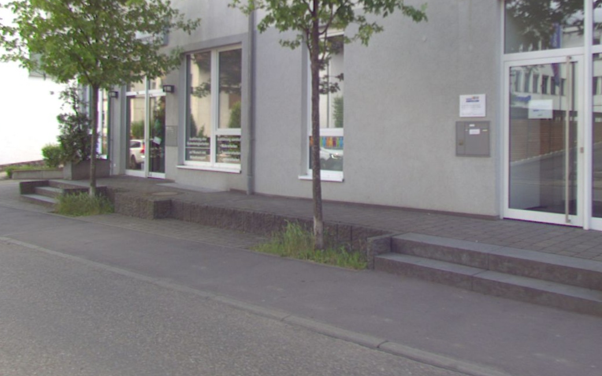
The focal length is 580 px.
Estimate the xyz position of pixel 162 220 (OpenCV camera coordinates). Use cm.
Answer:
(-251, 56, 1069)

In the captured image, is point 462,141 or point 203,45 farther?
point 203,45

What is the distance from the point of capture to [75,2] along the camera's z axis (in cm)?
1101

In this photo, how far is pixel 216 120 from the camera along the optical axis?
12613 mm

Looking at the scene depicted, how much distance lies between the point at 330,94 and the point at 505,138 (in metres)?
5.31

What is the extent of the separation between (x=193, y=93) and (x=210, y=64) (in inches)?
31.1

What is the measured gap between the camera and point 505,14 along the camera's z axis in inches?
296

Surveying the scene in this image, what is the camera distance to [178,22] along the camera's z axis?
1334 centimetres

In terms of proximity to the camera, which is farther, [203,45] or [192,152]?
[192,152]

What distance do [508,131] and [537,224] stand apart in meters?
1.25

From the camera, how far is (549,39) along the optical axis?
858cm

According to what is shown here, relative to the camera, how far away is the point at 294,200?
10468mm

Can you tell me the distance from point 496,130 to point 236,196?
5506 mm

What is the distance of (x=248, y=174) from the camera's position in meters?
11.7

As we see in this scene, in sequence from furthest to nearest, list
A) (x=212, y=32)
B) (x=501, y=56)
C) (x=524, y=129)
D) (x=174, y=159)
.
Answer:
(x=174, y=159) > (x=212, y=32) > (x=524, y=129) > (x=501, y=56)

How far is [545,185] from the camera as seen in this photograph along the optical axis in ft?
28.8

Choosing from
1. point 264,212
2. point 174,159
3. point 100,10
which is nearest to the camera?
point 264,212

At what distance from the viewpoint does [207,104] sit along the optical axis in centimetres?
1414

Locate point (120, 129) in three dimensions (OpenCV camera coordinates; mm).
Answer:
(-4870, -1543, 15743)

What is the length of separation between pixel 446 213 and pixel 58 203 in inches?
329

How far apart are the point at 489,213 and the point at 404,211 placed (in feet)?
4.75

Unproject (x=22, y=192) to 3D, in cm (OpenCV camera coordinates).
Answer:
(-809, 10, 1723)
